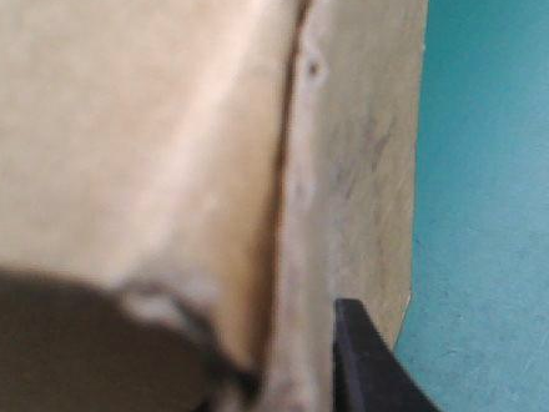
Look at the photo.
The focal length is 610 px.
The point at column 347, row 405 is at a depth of 8.4 cm.
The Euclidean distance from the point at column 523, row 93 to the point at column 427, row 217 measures 7.8 cm.
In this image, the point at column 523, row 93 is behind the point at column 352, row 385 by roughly 18.2 cm.
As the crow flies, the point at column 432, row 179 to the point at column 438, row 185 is 0.4 cm.
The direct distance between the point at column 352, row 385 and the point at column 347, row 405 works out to 0.4 cm.
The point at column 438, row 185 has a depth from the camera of 25.4 cm.
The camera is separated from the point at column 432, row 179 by 25.6 cm.
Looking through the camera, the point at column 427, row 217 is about 24.8 cm away.
